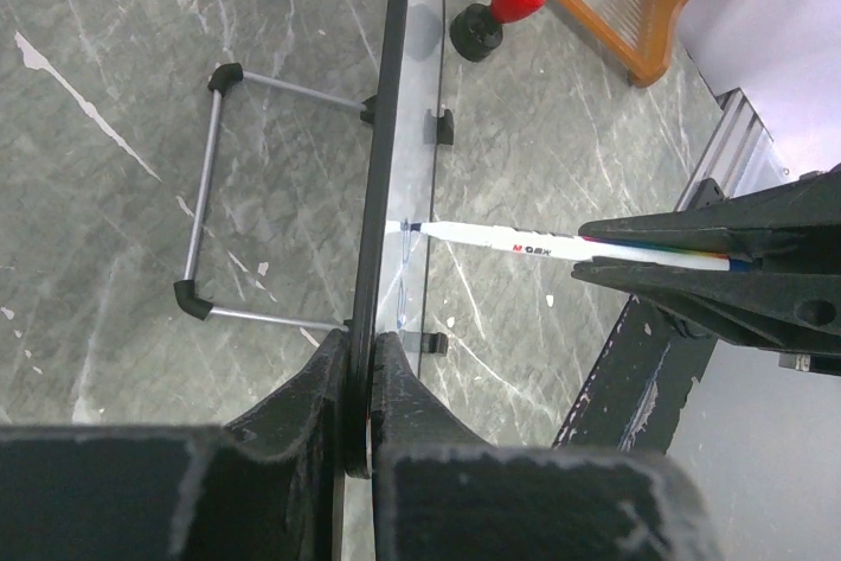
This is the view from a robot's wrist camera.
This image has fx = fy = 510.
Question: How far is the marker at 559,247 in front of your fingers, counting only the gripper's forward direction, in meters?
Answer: About 0.055 meters

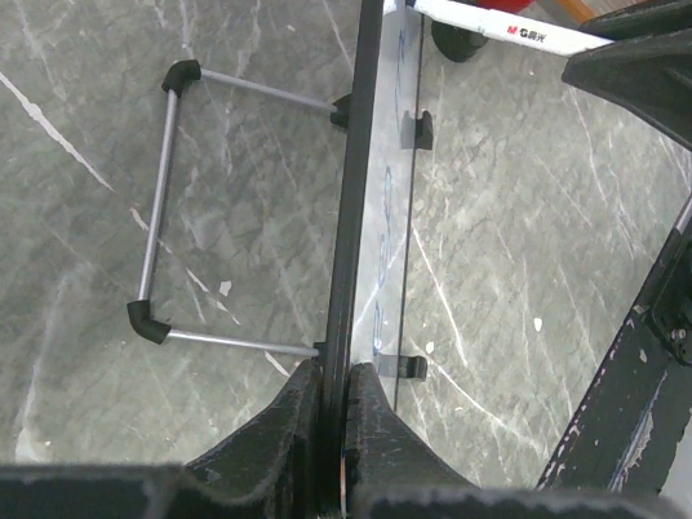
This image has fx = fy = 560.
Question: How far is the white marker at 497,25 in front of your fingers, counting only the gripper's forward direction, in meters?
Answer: About 0.138 meters

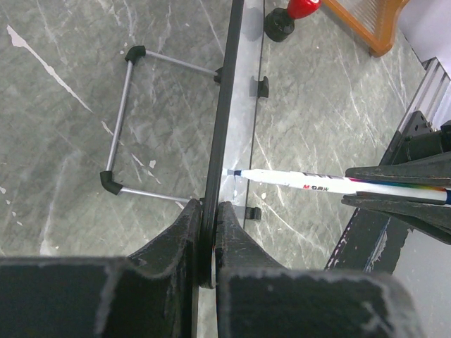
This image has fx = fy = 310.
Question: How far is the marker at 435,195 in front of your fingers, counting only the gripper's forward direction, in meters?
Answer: About 0.016 meters

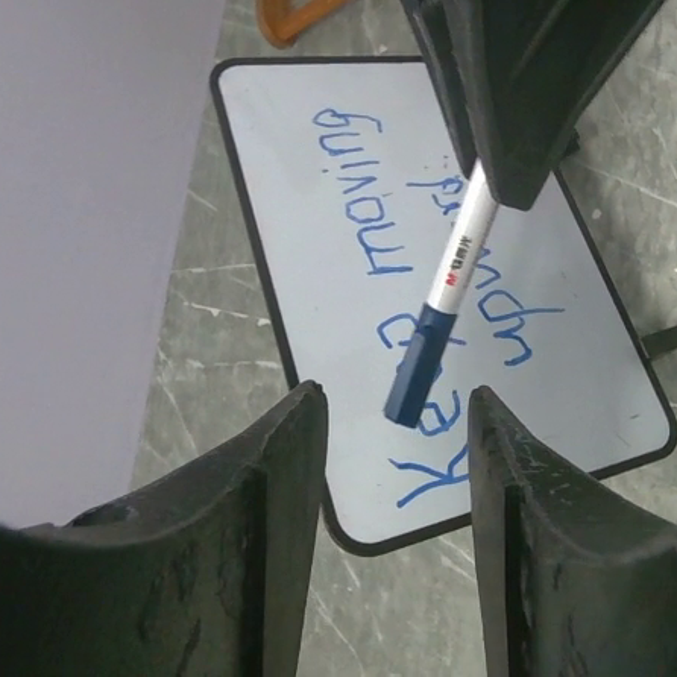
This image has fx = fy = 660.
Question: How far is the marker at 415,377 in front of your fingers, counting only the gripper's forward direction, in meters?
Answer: About 0.029 meters

